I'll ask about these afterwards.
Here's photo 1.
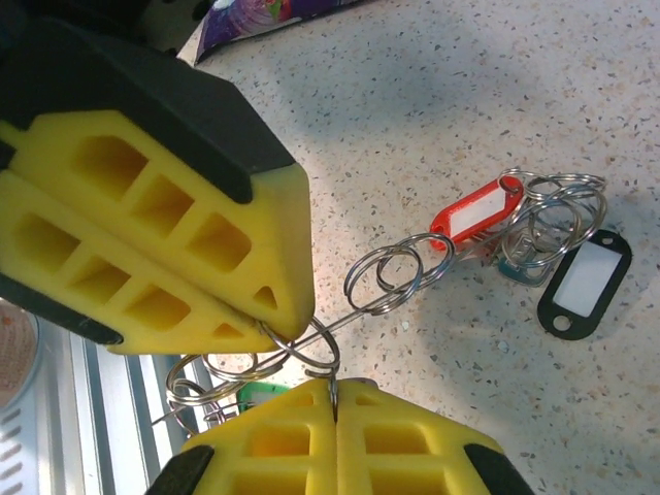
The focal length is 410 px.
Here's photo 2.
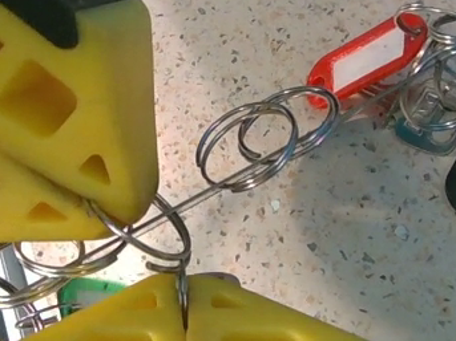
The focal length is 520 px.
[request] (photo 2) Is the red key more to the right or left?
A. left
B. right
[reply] B.
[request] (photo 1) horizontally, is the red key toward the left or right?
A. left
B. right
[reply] B.
